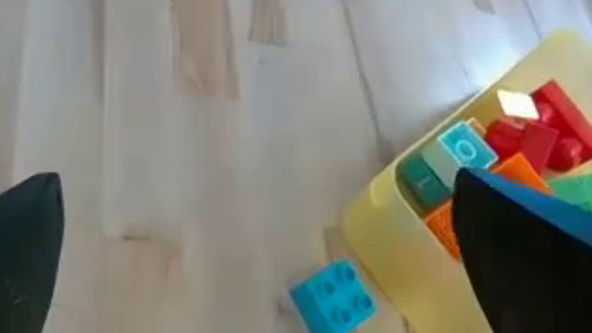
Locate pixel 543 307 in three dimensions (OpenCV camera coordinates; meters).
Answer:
(0.033, 0.019, 0.090)

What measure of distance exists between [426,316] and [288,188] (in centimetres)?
10.4

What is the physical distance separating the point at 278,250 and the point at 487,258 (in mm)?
260

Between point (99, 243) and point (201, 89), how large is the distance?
118 mm

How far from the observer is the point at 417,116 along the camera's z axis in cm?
46.0

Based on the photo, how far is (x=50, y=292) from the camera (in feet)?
0.317

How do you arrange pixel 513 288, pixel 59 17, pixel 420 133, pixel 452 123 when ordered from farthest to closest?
pixel 420 133
pixel 452 123
pixel 59 17
pixel 513 288

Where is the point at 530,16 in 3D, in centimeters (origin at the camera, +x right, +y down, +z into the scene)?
(21.7, -14.2, 59.4)

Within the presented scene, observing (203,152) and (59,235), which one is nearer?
(59,235)

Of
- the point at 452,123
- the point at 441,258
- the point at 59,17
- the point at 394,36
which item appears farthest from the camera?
the point at 394,36

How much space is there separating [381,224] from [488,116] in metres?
0.160

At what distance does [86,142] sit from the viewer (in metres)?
0.325

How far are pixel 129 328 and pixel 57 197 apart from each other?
0.704ft

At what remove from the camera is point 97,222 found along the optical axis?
0.310 m

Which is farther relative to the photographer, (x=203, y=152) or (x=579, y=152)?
(x=579, y=152)

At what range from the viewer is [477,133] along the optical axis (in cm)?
43.9

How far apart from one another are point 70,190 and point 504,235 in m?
0.259

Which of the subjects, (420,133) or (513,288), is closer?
(513,288)

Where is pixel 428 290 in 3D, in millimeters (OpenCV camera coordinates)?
(69, 65, 348)

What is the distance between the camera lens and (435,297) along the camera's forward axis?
0.346 meters

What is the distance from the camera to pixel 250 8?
427 millimetres

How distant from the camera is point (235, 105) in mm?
385

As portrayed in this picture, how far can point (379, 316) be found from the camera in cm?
37.1
